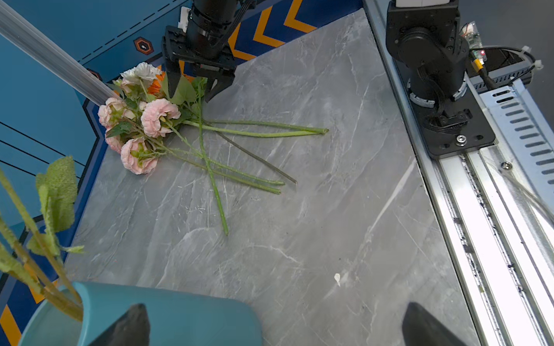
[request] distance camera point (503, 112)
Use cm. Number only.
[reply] 32.1
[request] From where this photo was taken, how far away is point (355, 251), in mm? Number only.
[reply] 323
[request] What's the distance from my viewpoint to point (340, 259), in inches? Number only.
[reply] 12.8
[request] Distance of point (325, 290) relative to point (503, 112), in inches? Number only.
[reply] 11.7
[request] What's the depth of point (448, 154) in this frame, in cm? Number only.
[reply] 32.2
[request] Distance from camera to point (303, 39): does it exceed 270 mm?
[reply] yes
